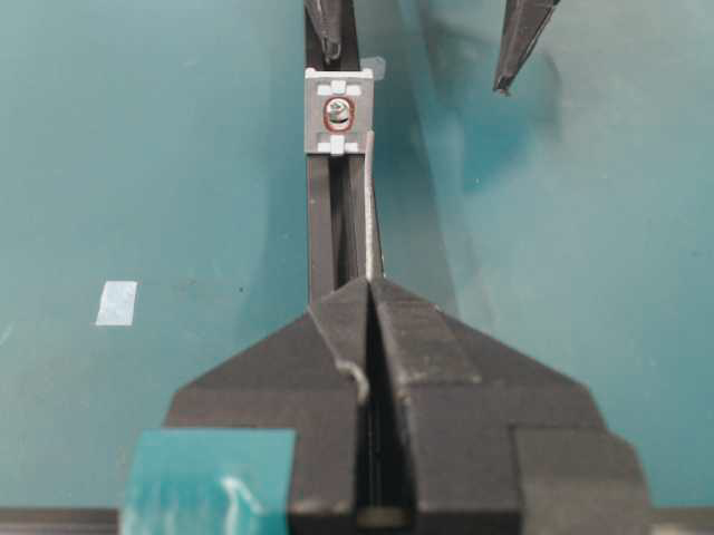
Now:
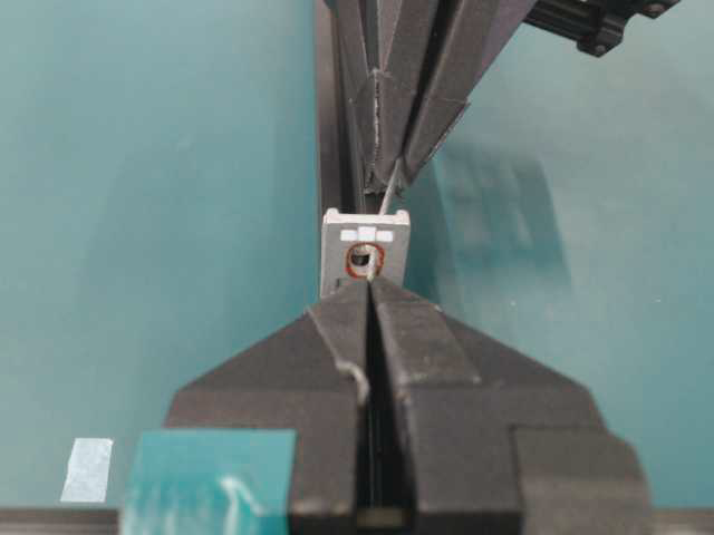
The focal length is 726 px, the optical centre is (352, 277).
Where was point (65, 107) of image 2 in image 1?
[92, 40]
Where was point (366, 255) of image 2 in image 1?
[339, 110]
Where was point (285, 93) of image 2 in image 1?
[283, 26]
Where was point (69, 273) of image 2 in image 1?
[99, 164]
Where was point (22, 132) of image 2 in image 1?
[56, 59]
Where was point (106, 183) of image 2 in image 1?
[129, 97]
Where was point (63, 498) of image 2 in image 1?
[97, 322]
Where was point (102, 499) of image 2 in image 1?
[129, 323]
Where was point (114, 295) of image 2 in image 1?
[136, 180]
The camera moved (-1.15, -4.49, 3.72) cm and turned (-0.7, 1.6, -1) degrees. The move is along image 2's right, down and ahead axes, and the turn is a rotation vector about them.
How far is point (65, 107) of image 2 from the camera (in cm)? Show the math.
Match in image 1: (92, 40)
Lens distortion: small
Without the rotation = (92, 40) rotated by (0.7, -1.6, 1) degrees = (72, 23)
Parallax in y = 23 − 107 = -84 px
Pixels from centre = 23 − 277 = -254 px
Depth = (focal length × move down − pixels from centre × move ahead) / parallax = (726 × (-4.49) − (-254) × 3.72) / (-84) = (-3259.74 − (-944.88)) / (-84) = -2314.86 / (-84) = 27.6 cm
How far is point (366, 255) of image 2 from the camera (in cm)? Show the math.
Match in image 1: (339, 110)
Lens distortion: small
Without the rotation = (339, 110) rotated by (0.7, -1.6, 1) degrees = (322, 100)
Parallax in y = 100 − 255 = -155 px
Pixels from centre = 100 − 277 = -177 px
Depth = (focal length × move down − pixels from centre × move ahead) / parallax = (726 × (-4.49) − (-177) × 3.72) / (-155) = (-3259.74 − (-658.44)) / (-155) = -2601.3 / (-155) = 16.8 cm
